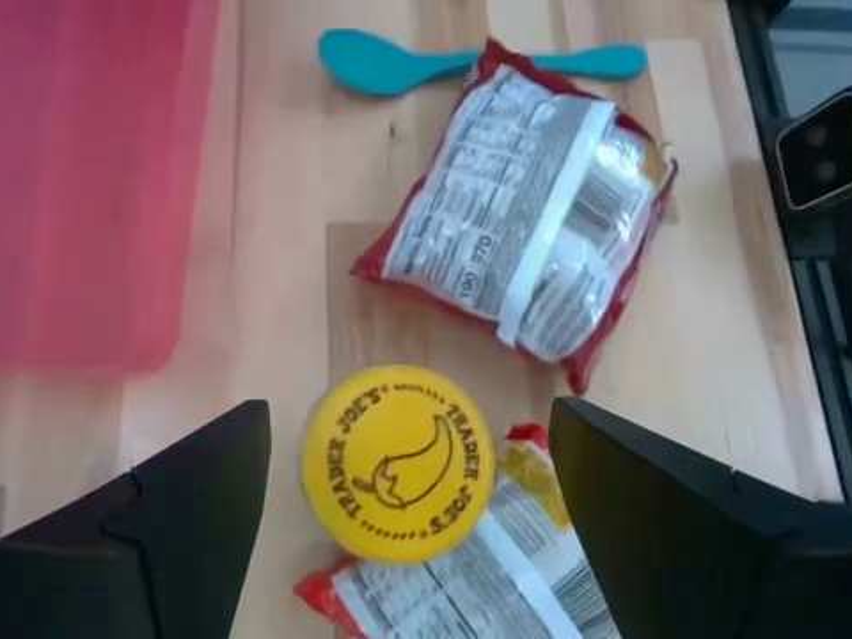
Input: To get the tool pointing straight at the yellow lid located at 400,464, which way do I go and by how much, in mm? A rough figure will do. Format: JSON Use signs: + is right and down.
Output: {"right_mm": -2, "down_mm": 23}
Input: How far ahead of your fingertips is the yellow lid located at 400,464, counting only the way the gripper faces, in mm? A rough figure will do. Format: JSON
Output: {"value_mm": 22}
